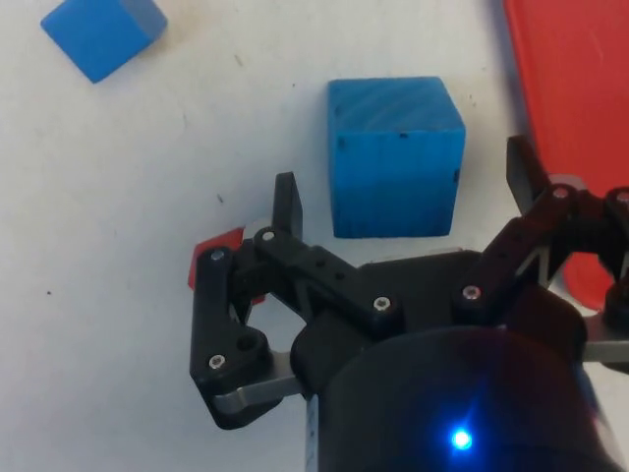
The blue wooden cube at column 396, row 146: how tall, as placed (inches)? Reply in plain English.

As it sits, the blue wooden cube at column 396, row 146 is 2.0 in tall.

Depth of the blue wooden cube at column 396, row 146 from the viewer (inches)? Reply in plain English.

The camera is separated from the blue wooden cube at column 396, row 146 by 8.8 in.

